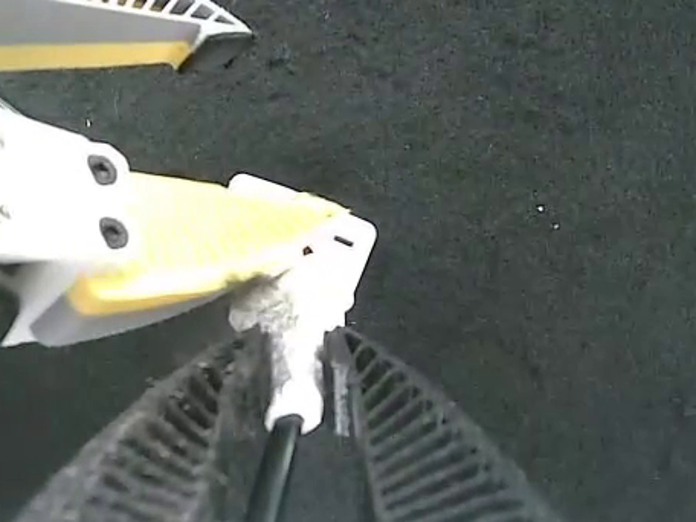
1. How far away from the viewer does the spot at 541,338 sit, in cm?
25.1 cm.
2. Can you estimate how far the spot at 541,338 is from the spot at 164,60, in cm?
16.6 cm.
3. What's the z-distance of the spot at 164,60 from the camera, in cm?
14.5 cm.
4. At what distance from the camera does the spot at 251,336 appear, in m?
0.127 m.
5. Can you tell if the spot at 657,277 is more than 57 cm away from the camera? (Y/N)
N.
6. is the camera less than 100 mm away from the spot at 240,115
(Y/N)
N.
